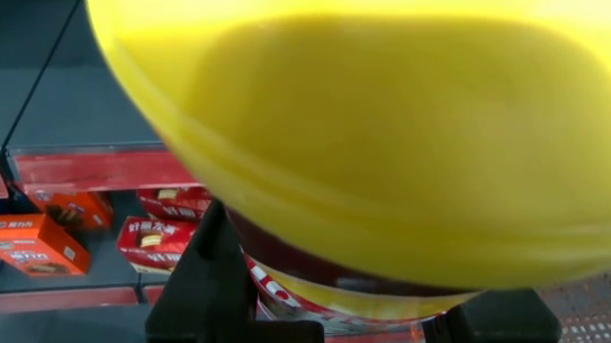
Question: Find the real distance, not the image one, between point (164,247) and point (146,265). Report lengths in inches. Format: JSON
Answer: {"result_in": 2.8}

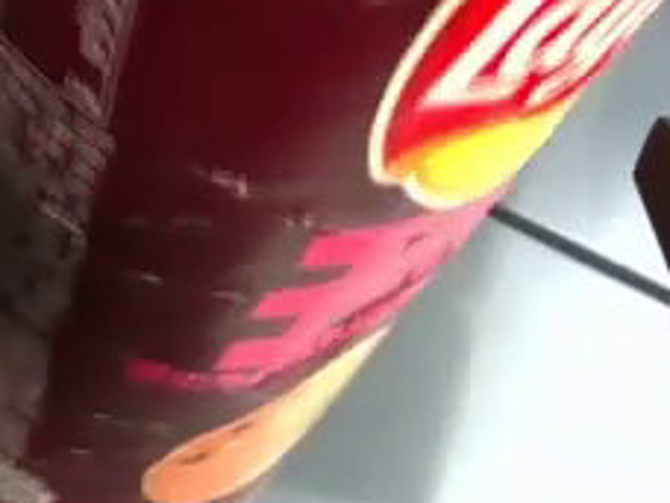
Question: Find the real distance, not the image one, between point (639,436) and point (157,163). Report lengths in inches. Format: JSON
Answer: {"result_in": 8.2}

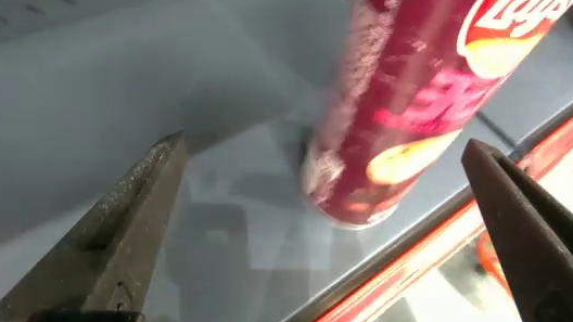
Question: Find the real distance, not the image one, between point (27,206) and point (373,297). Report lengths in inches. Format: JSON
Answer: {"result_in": 8.4}

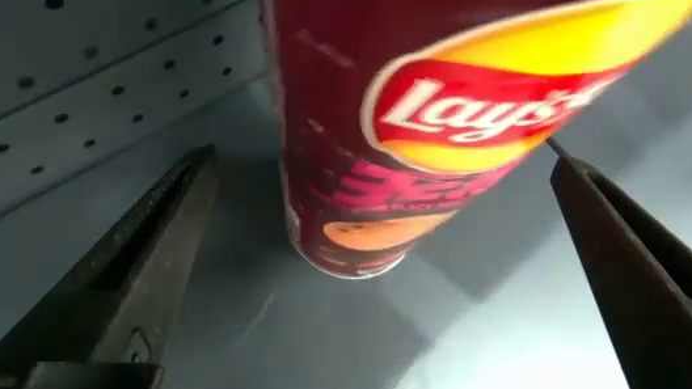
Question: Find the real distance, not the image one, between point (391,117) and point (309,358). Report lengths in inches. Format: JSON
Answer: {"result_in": 6.1}

